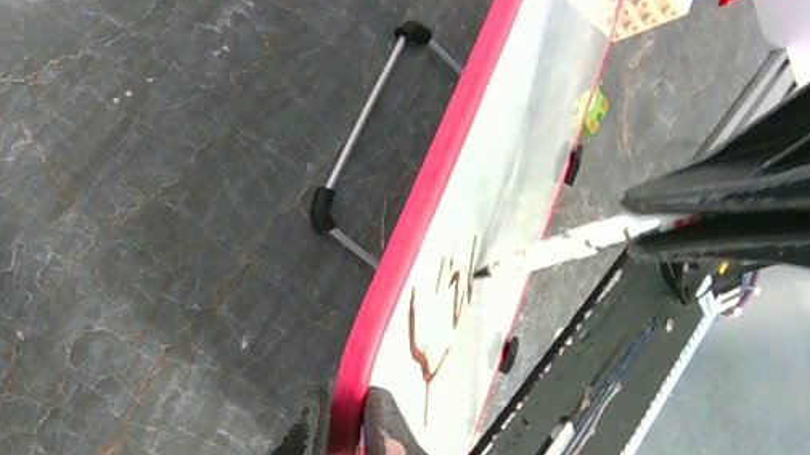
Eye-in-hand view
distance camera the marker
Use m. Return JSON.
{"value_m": 0.224}
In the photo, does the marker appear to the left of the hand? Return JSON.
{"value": false}
